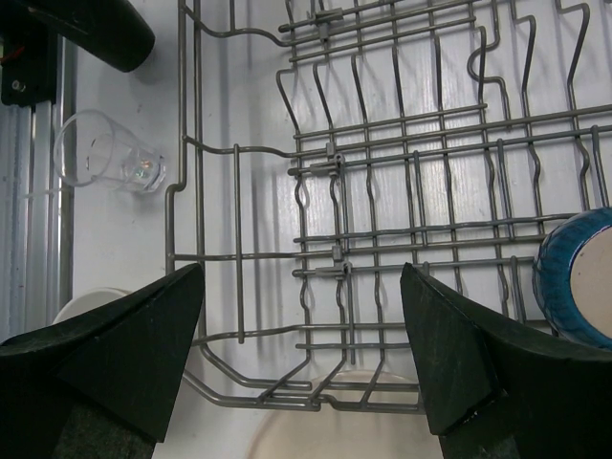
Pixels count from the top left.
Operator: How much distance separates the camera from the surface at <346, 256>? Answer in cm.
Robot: 29.7 cm
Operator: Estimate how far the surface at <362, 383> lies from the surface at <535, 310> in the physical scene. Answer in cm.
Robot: 12.7 cm
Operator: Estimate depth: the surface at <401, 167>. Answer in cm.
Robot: 29.2 cm
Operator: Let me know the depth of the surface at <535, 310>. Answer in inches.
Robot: 10.0 in
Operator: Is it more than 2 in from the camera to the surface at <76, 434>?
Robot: yes
